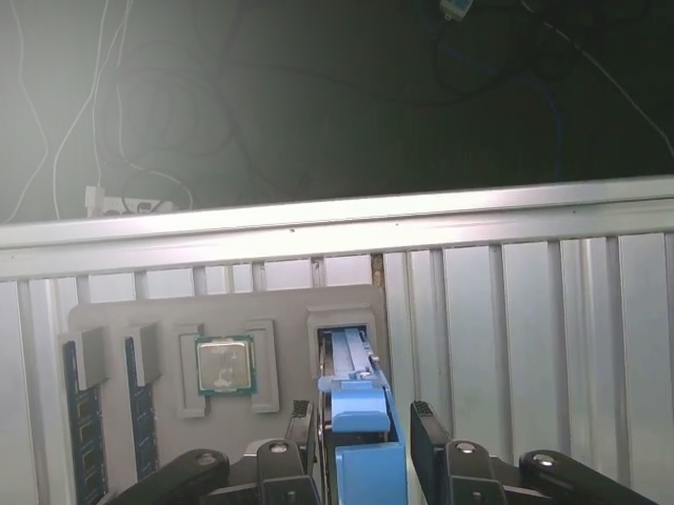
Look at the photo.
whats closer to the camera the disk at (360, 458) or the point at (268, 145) disk at (360, 458)
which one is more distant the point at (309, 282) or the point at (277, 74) point at (277, 74)
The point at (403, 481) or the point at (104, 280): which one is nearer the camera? point at (403, 481)
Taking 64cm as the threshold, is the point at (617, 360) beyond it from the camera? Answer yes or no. No
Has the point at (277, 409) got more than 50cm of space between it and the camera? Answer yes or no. No
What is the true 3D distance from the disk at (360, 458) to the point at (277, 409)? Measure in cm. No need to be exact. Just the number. 15
